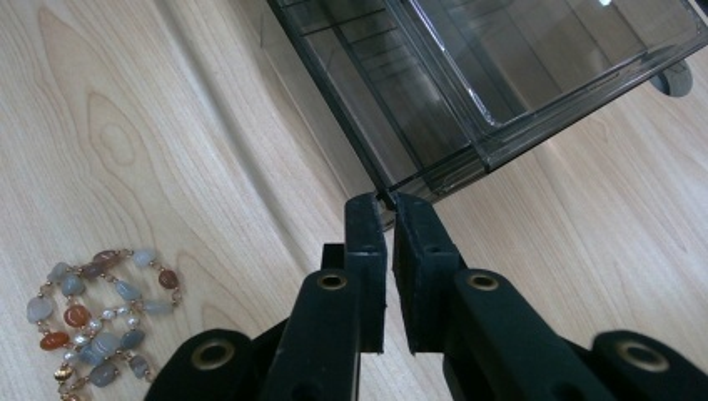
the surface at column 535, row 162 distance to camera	24 cm
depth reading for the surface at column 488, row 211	22 cm
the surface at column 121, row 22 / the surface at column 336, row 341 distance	23 cm
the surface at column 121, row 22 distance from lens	20 cm
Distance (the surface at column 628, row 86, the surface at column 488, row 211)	11 cm
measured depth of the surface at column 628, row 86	13 cm
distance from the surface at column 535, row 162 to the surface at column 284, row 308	18 cm
